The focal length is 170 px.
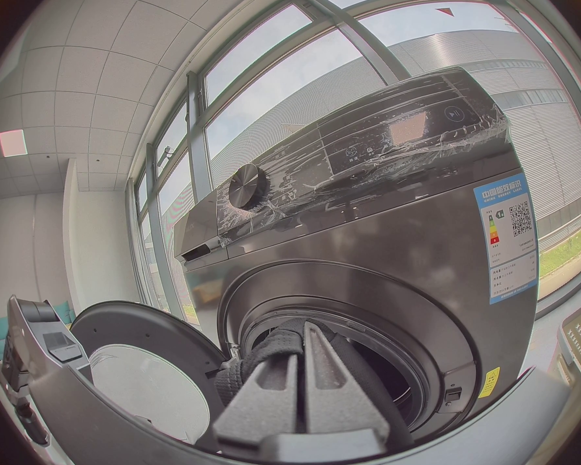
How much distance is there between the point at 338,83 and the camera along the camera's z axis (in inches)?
28.70

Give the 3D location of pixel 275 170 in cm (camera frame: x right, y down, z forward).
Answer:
(-1.8, -7.3, 19.3)

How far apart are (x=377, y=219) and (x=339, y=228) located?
3.6 cm

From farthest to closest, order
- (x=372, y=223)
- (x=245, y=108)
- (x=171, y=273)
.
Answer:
(x=171, y=273) → (x=245, y=108) → (x=372, y=223)

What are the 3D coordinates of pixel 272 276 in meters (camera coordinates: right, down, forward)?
(-0.024, 0.057, 0.218)

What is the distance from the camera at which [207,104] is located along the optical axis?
4.481ft

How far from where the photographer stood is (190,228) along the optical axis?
308mm

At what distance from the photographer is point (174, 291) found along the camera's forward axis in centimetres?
199.0

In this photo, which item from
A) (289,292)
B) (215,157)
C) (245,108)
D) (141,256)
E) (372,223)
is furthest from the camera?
(141,256)

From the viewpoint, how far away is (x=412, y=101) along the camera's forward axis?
0.360ft

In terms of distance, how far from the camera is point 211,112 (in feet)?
4.157

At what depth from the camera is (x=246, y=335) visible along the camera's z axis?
0.260 metres

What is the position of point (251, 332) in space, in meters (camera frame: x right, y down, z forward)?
(-0.066, 0.165, 0.253)

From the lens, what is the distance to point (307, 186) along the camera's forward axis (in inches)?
6.49

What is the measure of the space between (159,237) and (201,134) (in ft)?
5.290

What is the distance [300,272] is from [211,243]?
0.526 feet

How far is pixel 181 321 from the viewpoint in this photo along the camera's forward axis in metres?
0.276

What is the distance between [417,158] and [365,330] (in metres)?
0.177

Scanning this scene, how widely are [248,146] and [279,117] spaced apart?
301mm

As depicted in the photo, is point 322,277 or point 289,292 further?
point 289,292

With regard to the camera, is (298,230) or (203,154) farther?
(203,154)

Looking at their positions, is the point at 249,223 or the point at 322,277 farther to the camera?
the point at 249,223

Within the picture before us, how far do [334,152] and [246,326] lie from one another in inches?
11.46
